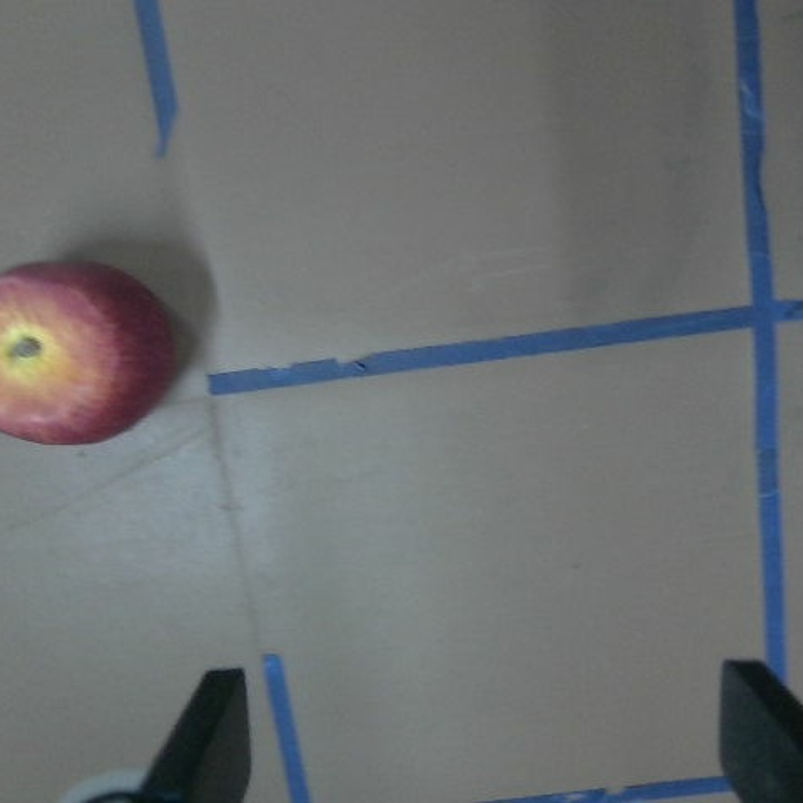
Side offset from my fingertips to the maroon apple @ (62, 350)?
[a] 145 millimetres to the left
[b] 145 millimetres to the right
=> [a]
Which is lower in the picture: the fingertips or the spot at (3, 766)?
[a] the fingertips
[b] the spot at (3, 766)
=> [b]
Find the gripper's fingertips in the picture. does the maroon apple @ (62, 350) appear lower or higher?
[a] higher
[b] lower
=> [a]
